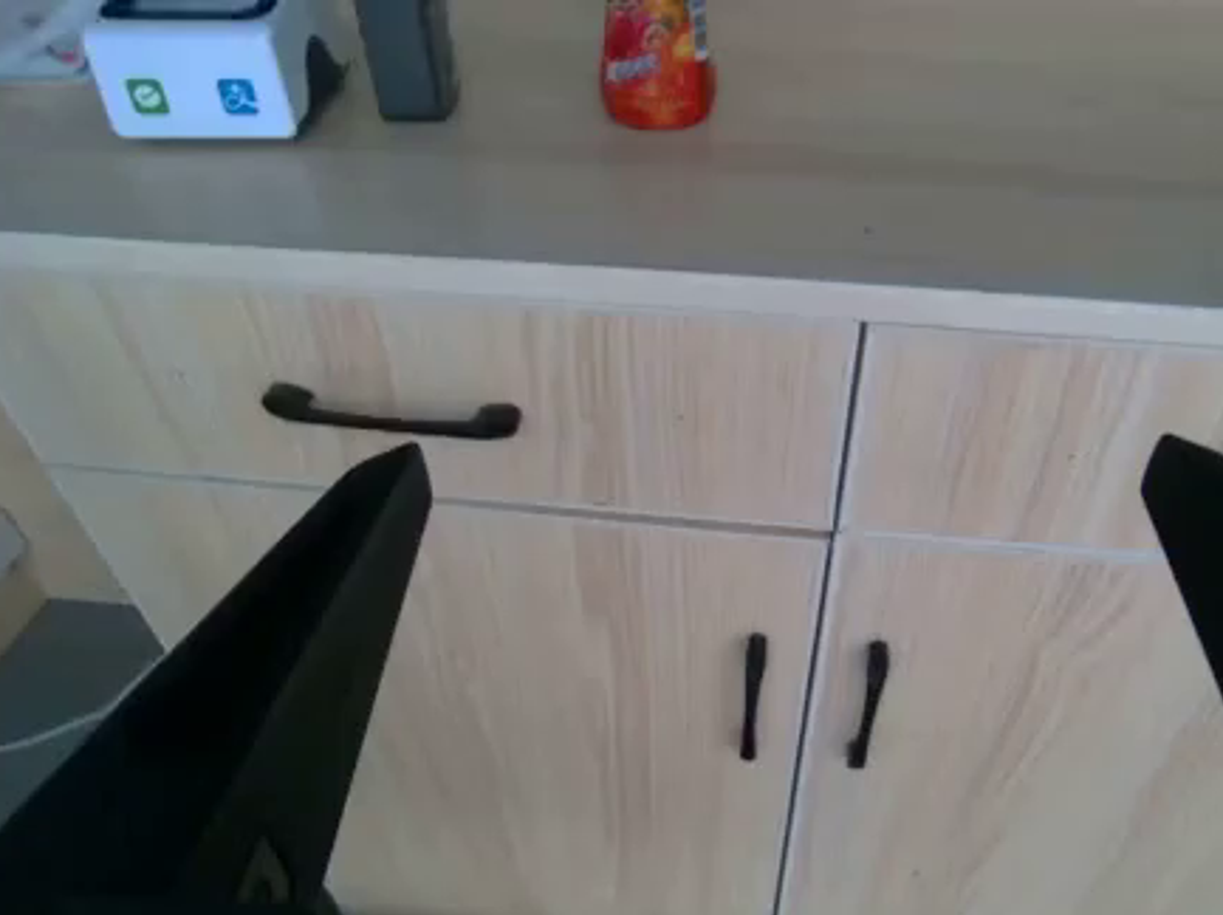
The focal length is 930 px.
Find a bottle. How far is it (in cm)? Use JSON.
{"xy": [656, 46], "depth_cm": 46.5}
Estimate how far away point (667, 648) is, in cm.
58.7
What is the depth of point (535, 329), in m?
0.417
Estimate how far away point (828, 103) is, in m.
0.521
